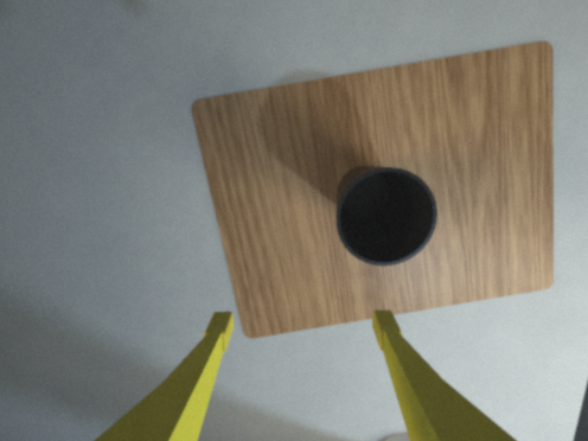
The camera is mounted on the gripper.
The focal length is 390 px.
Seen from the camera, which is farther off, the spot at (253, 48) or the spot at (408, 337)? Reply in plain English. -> Between the spot at (253, 48) and the spot at (408, 337), the object deeper in the scene is the spot at (408, 337).
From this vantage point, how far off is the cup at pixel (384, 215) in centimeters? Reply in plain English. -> Relative to the camera, the cup at pixel (384, 215) sits at a depth of 37.0 cm.
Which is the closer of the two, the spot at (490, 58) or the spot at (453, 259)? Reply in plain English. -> Looking at the spot at (490, 58) and the spot at (453, 259), what sits nearer the lens is the spot at (490, 58).
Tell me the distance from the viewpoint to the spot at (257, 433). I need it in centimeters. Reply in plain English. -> In this image, the depth of the spot at (257, 433) is roughly 46.1 cm.
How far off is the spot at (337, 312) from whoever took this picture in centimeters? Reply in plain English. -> Measured from the camera, the spot at (337, 312) is 41.8 cm away.
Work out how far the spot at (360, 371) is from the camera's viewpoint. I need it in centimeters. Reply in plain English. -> In this image, the depth of the spot at (360, 371) is roughly 43.9 cm.
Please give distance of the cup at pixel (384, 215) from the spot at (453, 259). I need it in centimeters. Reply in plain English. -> A string stretched from the cup at pixel (384, 215) to the spot at (453, 259) would measure 9.8 cm.
